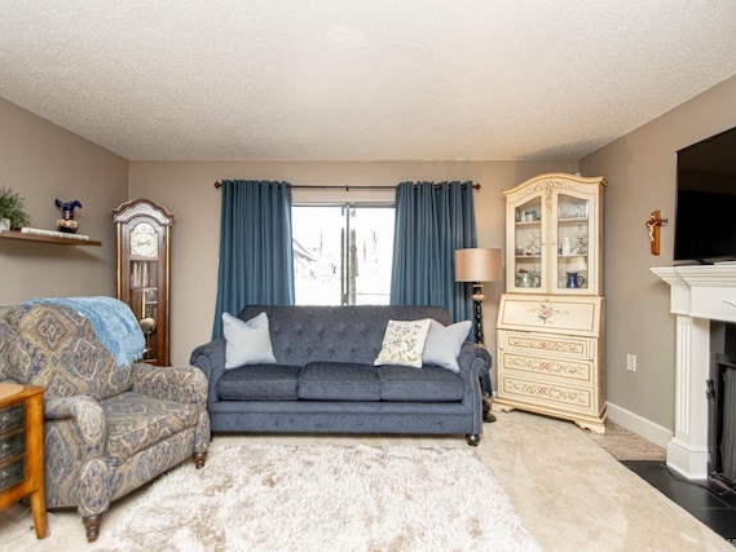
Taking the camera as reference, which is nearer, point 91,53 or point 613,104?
point 91,53

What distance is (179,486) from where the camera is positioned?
7.09 feet

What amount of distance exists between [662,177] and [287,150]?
3.15m

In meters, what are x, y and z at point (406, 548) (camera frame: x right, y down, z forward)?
(0.17, 1.22, 1.68)

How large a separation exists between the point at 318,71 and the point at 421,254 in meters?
2.04

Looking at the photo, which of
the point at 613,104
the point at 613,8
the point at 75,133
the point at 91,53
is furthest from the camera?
the point at 75,133

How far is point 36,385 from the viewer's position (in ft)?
6.49

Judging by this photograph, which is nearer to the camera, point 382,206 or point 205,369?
point 205,369

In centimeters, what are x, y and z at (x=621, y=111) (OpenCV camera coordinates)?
(188, -122, 278)

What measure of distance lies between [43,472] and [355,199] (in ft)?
10.4

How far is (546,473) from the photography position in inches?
92.7

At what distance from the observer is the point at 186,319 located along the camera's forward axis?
3.95m

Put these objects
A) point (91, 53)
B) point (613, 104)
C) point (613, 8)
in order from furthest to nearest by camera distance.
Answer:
1. point (613, 104)
2. point (91, 53)
3. point (613, 8)

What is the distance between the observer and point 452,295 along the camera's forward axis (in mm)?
3831

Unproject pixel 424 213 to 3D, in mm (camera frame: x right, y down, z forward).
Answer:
(583, -634, 3848)

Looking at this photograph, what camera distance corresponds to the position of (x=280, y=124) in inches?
120

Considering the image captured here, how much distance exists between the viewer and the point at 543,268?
3.44m

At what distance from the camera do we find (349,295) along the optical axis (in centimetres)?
404

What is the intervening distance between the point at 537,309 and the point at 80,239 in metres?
3.86

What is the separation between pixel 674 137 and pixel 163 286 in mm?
4402

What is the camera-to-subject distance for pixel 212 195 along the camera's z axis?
3.98 metres

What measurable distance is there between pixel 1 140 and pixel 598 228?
458cm

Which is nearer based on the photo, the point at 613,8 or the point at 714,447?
the point at 613,8
